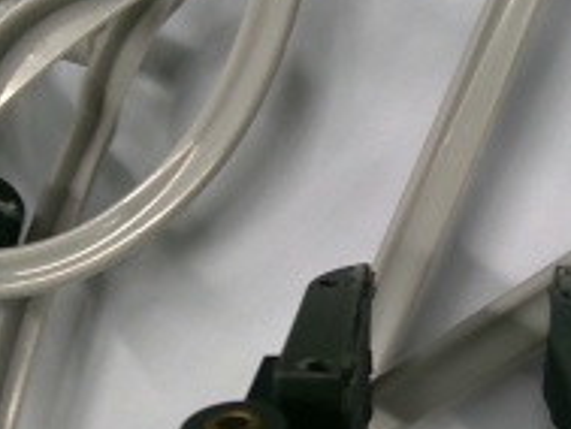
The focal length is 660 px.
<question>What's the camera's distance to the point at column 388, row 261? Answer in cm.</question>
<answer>13.3 cm</answer>
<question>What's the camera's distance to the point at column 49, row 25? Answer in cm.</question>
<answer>16.3 cm</answer>
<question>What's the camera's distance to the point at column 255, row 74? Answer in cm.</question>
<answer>16.3 cm</answer>
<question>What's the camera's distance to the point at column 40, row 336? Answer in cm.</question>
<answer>18.9 cm</answer>
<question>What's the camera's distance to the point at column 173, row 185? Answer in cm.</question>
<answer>16.0 cm</answer>
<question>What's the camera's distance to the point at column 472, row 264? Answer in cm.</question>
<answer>12.5 cm</answer>
